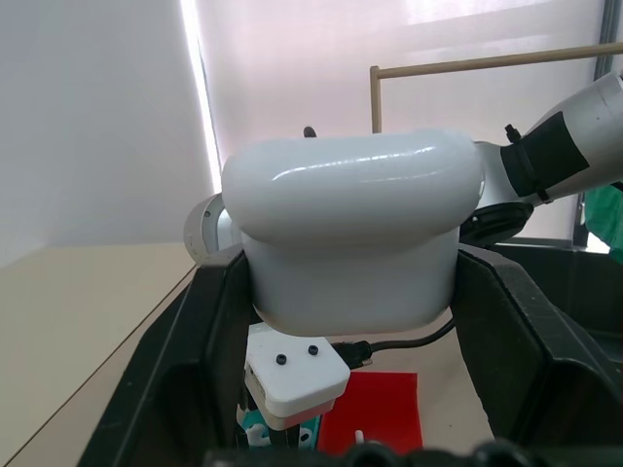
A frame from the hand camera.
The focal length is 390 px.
Query: Can you tell how far the point at (312,250) is from the camera, in centimeters?
Result: approximately 8.4 cm
Query: How far is it from the point at (344,268) over to the point at (312,250), in centimeters?
Result: approximately 0.8 cm
Query: What is the depth value of the point at (536,133), in centimeters?
Result: approximately 26.7 cm
